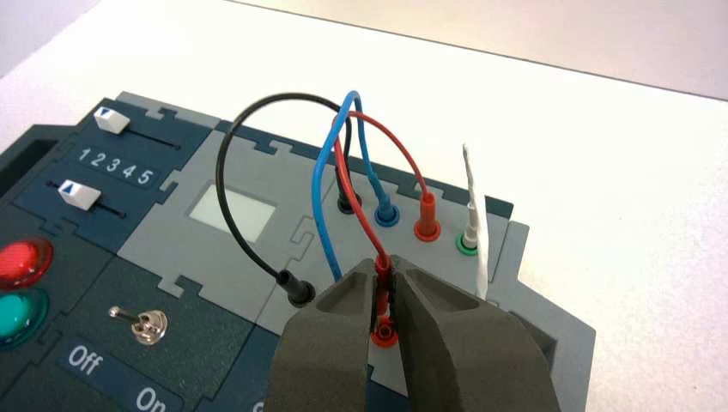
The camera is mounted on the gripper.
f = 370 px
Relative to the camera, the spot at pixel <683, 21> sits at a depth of 0.27 m.
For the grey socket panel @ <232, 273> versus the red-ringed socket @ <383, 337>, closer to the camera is the red-ringed socket.
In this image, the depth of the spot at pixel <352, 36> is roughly 0.39 m.
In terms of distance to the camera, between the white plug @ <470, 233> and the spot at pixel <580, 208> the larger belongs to the spot at pixel <580, 208>.
